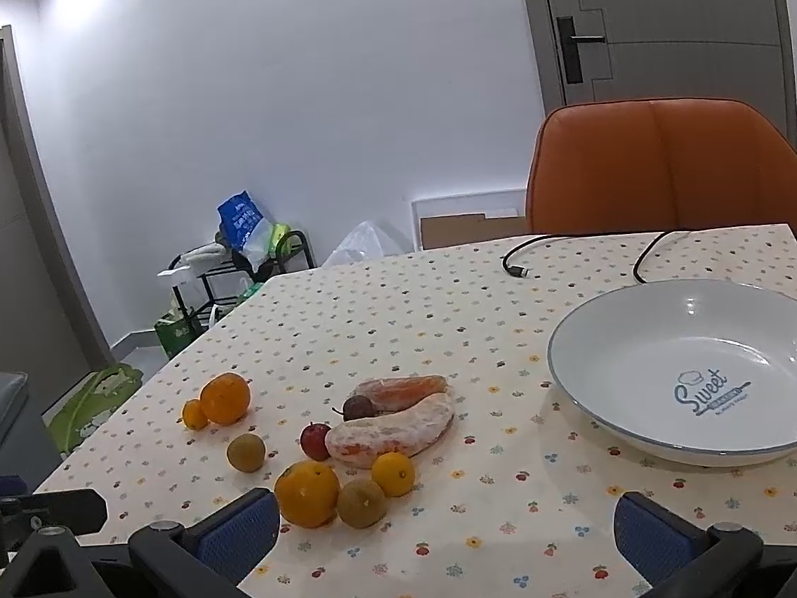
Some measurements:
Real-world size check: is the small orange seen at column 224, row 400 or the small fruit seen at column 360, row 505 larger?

the small orange

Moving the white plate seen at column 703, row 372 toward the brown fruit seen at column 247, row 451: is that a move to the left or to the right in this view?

left

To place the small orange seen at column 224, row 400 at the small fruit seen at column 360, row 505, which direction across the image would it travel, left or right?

right

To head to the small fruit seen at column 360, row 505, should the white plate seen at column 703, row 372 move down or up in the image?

down

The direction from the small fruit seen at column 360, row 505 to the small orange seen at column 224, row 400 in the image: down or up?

up

